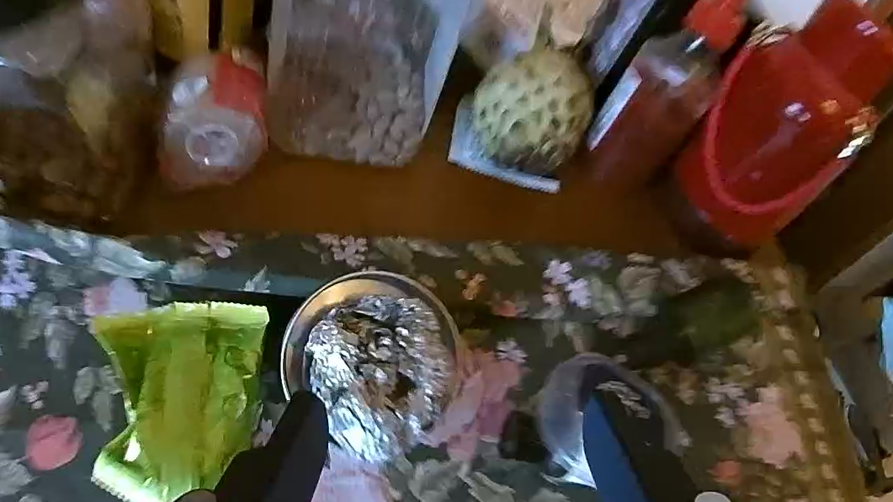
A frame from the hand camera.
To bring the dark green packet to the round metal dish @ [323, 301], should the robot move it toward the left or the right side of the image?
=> left
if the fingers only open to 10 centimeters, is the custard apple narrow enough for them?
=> yes
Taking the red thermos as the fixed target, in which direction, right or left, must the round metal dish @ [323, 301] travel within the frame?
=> right
